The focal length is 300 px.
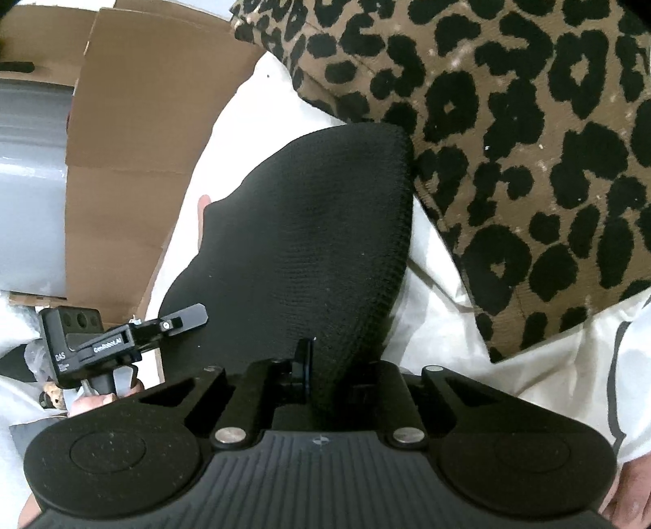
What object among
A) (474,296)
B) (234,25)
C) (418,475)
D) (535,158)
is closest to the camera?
(418,475)

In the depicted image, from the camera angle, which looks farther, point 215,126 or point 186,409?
point 215,126

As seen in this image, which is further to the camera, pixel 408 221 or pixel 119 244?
pixel 119 244

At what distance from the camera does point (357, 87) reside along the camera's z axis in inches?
4.33

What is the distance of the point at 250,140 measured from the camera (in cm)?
26.9

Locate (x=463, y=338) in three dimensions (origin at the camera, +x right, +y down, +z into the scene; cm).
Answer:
(6.1, 2.7, 11.7)

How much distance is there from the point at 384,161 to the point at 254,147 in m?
0.190

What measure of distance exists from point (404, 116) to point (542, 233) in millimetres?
73

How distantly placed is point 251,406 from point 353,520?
39mm

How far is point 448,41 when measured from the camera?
7.9cm

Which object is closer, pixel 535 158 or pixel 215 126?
pixel 535 158

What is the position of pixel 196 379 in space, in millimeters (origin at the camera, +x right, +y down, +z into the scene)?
(-36, 31, 79)

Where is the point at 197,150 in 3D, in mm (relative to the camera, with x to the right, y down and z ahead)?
(-182, -185, 395)

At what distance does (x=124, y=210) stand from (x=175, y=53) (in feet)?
0.989

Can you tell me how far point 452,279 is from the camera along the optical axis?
4.85 inches

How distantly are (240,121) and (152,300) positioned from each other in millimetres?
408

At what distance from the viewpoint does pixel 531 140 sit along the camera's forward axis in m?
0.077

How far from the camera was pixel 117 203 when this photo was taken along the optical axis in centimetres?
42.0

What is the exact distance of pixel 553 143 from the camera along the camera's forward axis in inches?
2.77

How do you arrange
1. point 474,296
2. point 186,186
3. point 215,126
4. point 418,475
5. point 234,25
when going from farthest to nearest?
point 186,186, point 215,126, point 234,25, point 474,296, point 418,475

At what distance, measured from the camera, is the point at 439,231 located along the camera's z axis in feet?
0.400

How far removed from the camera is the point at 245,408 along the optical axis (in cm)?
6.4

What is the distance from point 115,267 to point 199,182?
0.379 metres
